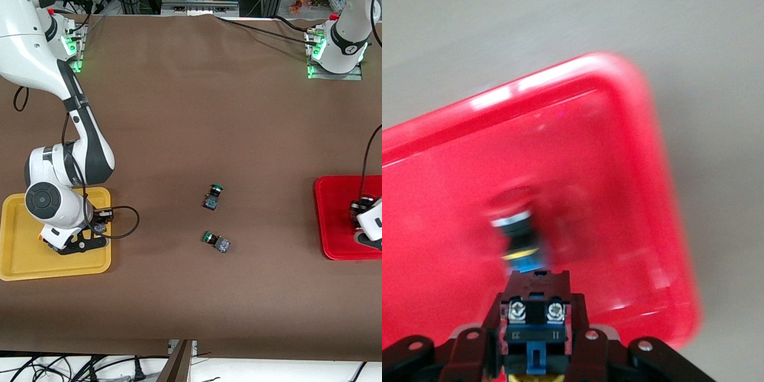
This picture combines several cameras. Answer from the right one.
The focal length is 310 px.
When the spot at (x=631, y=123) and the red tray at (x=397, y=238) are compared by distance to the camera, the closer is the spot at (x=631, y=123).
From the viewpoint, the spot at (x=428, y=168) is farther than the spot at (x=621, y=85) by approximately 4.0 centimetres.
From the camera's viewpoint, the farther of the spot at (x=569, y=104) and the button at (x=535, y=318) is the spot at (x=569, y=104).
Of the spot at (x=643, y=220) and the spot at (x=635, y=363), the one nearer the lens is the spot at (x=635, y=363).
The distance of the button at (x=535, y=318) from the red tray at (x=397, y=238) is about 20.8 centimetres.
